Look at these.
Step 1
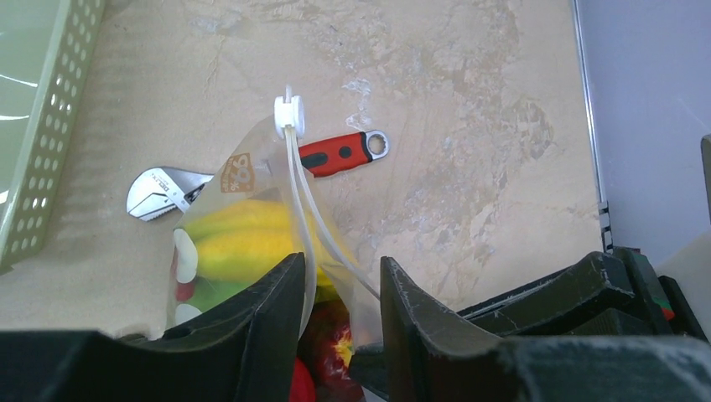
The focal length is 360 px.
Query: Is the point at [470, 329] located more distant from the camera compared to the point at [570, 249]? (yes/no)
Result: no
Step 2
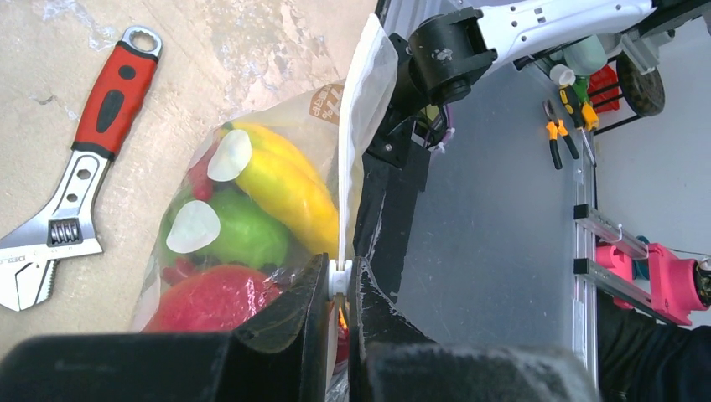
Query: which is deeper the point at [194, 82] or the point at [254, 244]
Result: the point at [194, 82]
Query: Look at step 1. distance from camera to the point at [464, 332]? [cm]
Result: around 7.3cm
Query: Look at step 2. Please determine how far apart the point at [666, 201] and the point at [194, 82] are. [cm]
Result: around 249.6cm
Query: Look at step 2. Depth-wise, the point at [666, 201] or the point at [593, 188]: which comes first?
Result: the point at [593, 188]
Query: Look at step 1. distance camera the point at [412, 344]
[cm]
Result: around 6.7cm
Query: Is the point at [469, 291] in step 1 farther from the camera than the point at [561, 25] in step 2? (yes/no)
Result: yes
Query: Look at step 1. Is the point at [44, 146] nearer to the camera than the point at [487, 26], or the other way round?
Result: the point at [44, 146]
